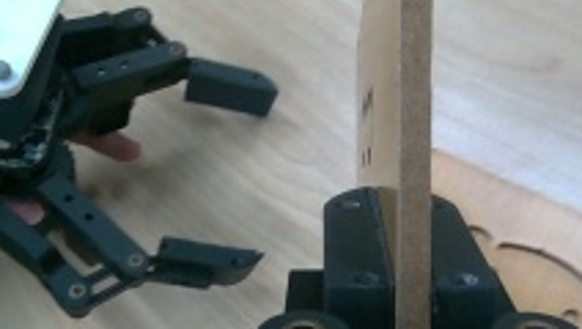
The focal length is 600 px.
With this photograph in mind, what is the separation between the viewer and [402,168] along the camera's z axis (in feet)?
0.242

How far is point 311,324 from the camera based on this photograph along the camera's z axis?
76 mm

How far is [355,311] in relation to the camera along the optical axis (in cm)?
7.9

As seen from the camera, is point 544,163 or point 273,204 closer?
point 544,163

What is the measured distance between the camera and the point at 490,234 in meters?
0.214

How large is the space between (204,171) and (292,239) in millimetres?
64

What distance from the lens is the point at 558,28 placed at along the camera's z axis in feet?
0.794

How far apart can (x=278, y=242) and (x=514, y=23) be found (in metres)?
0.139

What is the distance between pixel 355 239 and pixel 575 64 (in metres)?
0.181

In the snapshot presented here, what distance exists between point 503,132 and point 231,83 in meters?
0.119

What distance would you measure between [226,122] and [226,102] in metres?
0.023

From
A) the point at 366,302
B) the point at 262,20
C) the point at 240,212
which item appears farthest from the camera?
the point at 262,20

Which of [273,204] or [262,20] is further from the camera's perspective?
[262,20]

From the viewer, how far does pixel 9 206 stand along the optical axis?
0.225 m

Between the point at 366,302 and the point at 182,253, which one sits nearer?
the point at 366,302

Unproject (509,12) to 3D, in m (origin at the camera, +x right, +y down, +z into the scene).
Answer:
(0.095, -0.066, 0.256)

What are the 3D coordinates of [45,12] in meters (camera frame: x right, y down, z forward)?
(-0.073, -0.045, 0.188)

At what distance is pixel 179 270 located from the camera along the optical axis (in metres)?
0.224

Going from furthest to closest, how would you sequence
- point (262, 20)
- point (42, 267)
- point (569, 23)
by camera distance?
point (262, 20)
point (569, 23)
point (42, 267)

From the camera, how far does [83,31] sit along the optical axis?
0.825 ft

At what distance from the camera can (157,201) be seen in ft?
0.994

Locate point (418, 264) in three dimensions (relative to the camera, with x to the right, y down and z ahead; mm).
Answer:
(16, 12, 72)

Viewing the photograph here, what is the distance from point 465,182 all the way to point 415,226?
0.161 m
